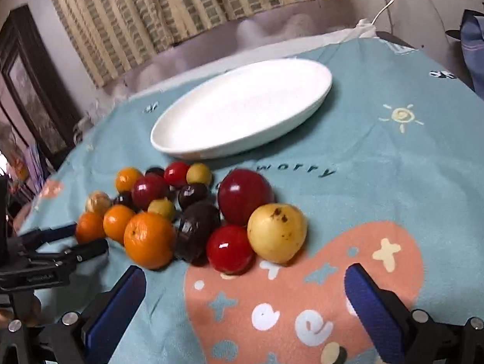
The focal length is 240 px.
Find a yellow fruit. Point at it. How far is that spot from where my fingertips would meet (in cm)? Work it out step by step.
Where the fingertips would meet: at (248, 264), depth ≈ 12.9 cm
Yellow fruit: at (277, 231), depth ≈ 13.4 cm
Ahead = object depth - fingertip depth = 13.4 - 12.9 = 0.5 cm
Right of the fingertips ≈ 1.6 cm
Down from the fingertips ≈ -1.8 cm
Total distance = sqrt(ahead^2 + right^2 + down^2) = sqrt(0.5^2 + 1.6^2 + (-1.8)^2) = 2.5 cm
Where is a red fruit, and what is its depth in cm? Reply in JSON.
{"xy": [229, 248], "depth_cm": 14.7}
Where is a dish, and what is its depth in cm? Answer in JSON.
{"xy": [242, 110], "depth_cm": 31.7}
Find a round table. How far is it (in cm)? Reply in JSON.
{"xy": [424, 163], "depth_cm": 13.7}
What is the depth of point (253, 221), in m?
0.14
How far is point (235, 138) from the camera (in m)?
0.21
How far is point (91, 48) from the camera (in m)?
0.96
